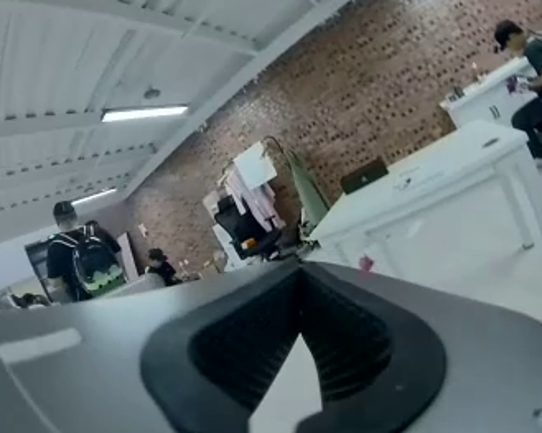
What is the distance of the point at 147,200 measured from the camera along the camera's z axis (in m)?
5.714

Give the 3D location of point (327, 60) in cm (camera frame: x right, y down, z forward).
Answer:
(64.8, -182.6, 248.3)

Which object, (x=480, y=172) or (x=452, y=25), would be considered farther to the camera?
(x=452, y=25)

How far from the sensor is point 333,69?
8.195ft

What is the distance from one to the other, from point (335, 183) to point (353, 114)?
0.927 metres

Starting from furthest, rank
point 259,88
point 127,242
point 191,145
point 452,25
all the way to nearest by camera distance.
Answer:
point 127,242
point 191,145
point 259,88
point 452,25

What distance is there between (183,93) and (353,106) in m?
2.560

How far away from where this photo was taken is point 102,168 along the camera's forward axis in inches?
185.00

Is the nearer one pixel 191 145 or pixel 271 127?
pixel 271 127

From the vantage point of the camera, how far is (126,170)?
535.9 cm

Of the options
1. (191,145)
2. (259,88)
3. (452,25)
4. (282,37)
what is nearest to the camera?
(452,25)

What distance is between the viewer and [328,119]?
2.796m

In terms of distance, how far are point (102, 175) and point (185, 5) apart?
4412 mm

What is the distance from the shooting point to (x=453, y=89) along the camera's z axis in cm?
192.6

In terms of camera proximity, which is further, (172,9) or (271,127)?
(271,127)

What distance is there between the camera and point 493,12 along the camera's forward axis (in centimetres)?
133.5

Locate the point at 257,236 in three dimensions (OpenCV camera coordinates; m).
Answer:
(-0.171, 0.259, 3.320)

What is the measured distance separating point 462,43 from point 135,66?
3.641 metres

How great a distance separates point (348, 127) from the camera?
271.3cm

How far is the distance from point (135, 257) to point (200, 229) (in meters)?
3.697

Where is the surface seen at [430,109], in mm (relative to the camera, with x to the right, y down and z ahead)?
(1711, -1056, 2142)

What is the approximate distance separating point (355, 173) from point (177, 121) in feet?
12.998

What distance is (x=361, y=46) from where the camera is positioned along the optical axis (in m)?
2.213
